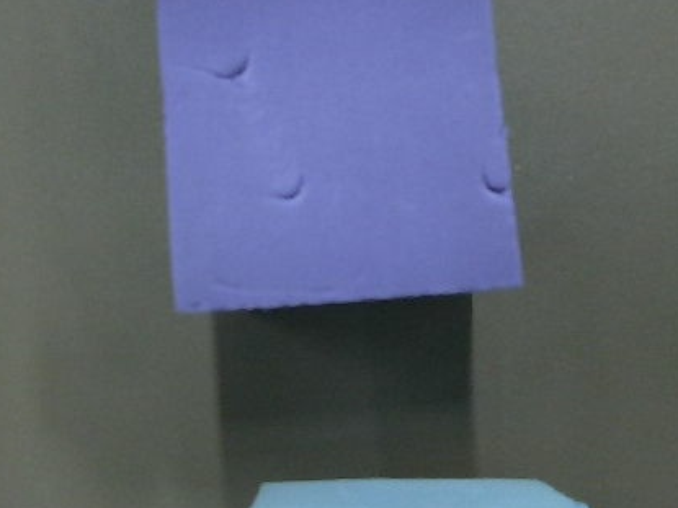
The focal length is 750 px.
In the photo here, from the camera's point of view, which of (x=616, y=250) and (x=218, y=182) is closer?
(x=218, y=182)

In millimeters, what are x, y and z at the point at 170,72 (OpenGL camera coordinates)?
(-30, 33, -135)

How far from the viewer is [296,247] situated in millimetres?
132

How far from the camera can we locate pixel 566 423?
0.188 meters

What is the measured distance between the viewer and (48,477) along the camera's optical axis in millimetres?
191

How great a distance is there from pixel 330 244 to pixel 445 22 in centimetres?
4.5

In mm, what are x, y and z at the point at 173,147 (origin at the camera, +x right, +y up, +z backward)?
(-29, 19, -134)

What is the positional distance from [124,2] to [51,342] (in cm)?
9.0

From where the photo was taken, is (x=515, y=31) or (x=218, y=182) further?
(x=515, y=31)

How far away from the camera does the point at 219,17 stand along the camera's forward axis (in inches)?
5.32

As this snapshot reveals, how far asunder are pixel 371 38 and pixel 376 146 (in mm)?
20

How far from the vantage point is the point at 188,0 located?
135 mm

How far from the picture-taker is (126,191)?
19.4cm

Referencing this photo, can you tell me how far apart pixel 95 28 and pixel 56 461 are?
0.365 ft

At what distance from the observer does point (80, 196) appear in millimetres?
194

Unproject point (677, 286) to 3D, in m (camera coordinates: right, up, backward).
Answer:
(0.085, -0.008, -0.189)

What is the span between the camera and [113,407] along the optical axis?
19.1cm

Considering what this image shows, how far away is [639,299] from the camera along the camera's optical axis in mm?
189

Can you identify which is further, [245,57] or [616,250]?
[616,250]

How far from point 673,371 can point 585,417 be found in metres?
0.025
